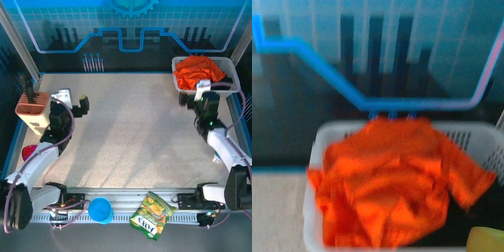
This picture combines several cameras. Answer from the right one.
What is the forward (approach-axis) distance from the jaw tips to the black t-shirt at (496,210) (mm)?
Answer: Around 224 millimeters.
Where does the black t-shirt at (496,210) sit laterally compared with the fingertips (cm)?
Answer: 22.6 centimeters to the right.
